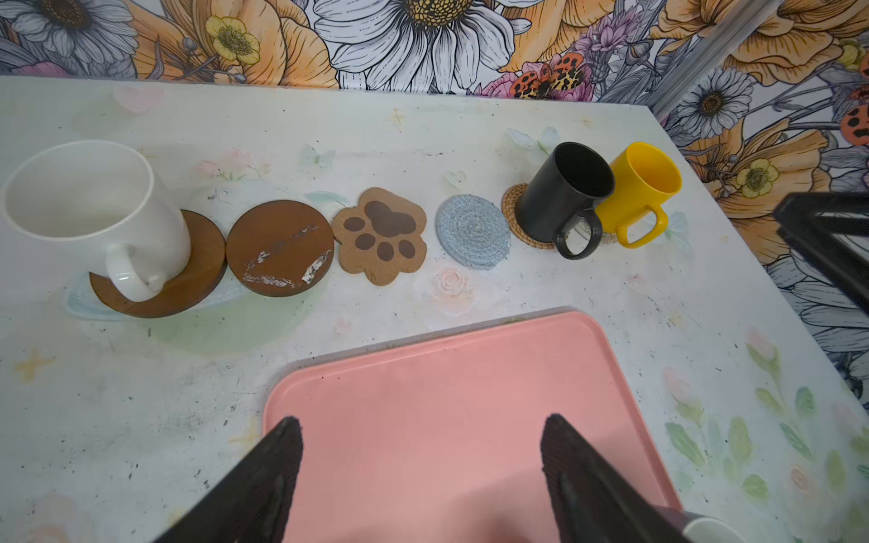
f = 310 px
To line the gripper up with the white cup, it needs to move 27 centimeters left.
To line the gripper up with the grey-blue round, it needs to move 7 centimeters right.
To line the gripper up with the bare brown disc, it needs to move 15 centimeters left.
